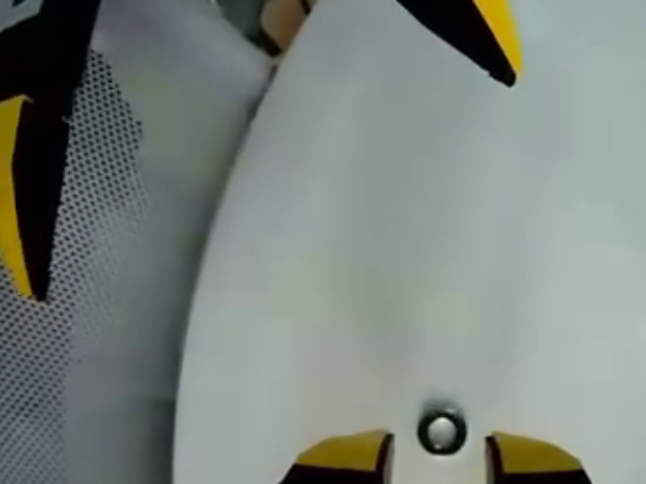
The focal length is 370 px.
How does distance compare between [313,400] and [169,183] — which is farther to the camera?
[169,183]

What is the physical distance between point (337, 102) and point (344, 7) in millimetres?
95

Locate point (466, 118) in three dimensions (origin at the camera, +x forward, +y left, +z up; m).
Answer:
(0.161, -0.065, 0.060)

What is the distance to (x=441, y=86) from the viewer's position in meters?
0.172

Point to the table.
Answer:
(585, 76)

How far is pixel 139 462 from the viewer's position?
15.5 cm

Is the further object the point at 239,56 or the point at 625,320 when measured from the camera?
the point at 239,56

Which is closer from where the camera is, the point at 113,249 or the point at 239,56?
the point at 113,249

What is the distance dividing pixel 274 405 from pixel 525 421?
0.099 meters

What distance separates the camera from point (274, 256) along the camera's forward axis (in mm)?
165

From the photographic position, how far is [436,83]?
0.571 feet

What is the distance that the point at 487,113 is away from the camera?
15.9 cm

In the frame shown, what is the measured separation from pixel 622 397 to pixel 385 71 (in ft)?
0.638

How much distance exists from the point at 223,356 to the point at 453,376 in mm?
98

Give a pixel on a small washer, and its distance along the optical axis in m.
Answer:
(443, 430), 0.118 m

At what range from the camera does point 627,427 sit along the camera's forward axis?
93mm

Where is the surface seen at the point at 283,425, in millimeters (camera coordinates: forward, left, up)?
(138, 19, -73)

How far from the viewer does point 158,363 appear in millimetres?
172

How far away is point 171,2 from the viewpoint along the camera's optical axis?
0.551ft
